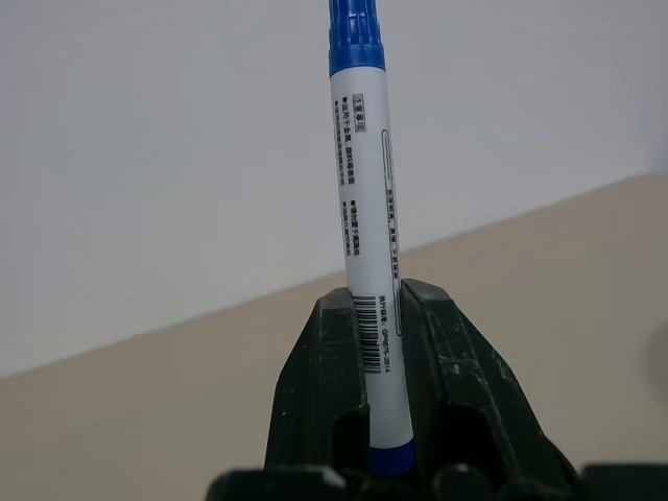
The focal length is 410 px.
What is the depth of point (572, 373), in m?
0.311
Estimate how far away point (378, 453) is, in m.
0.092
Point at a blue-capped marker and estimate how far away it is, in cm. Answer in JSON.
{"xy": [358, 78], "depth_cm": 8.6}
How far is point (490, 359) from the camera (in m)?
0.066
